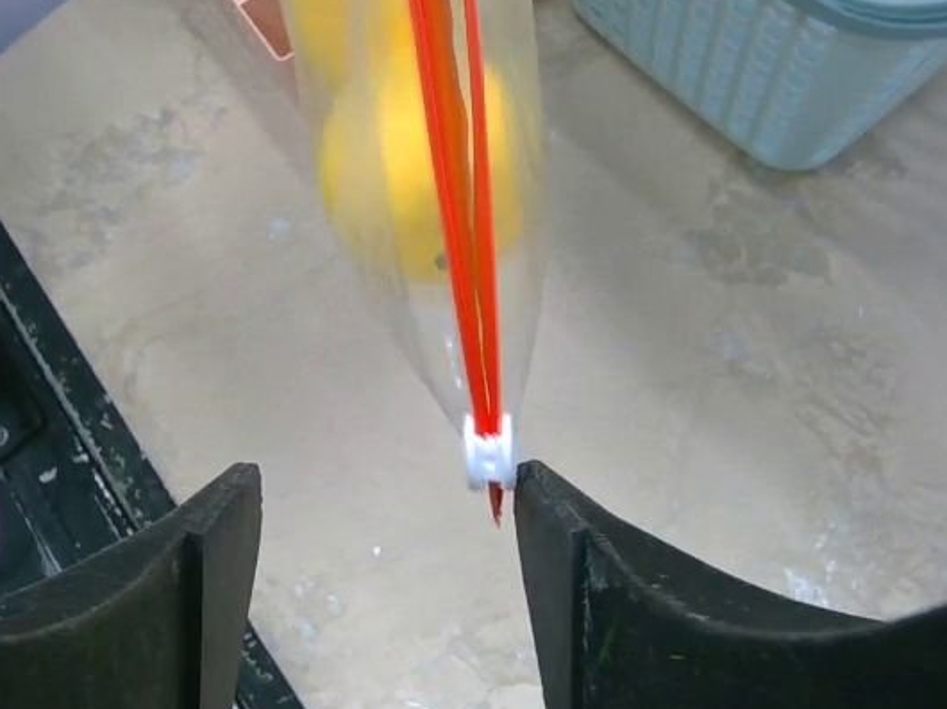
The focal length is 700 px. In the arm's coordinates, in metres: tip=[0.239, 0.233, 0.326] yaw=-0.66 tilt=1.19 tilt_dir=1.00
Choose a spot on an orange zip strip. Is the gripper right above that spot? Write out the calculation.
Orange zip strip: at (470, 236)
Spot straight below the gripper: (493, 561)
Gap right in the image ≈ 0.021 m, ignoring height (the point only appears left of the landing spot because of the viewpoint)
Gap up in the image ≈ 0.045 m
Image right, in the arm's axes = (cos(yaw), sin(yaw)) = (cos(-0.66), sin(-0.66)) = (0.790, -0.613)
Image up, in the arm's axes = (-sin(yaw), cos(yaw)) = (0.613, 0.790)
Move = gap right × image right + gap up × image up = 0.021 × (0.790, -0.613) + 0.045 × (0.613, 0.790) = (0.044, 0.023) m
Target = tip + move = (0.239, 0.233) + (0.044, 0.023) = (0.283, 0.256) m
Length of the move = √(0.044² + 0.023²) = 0.050 m
Lined up (within 0.02 m)? 0.050 ≥ 0.02, so no
